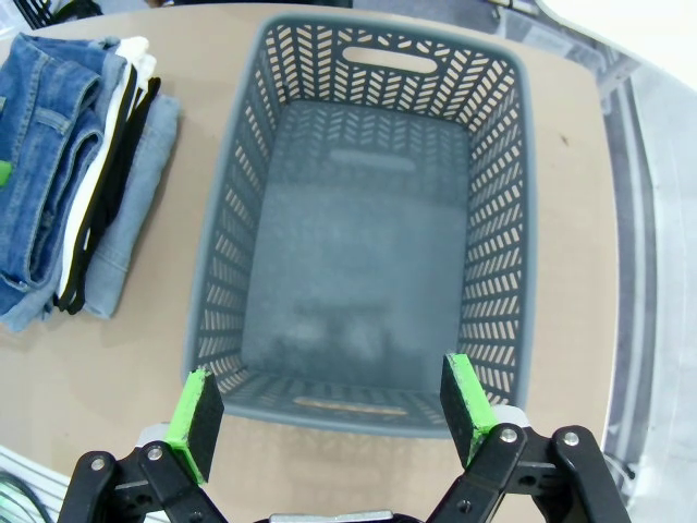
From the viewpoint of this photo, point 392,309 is 0.363 m away.
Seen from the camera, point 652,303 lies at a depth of 1.288 m.
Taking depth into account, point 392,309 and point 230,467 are 0.218 m apart.
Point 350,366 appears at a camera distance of 0.353 m.
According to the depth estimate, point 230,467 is 0.335 m from the camera.
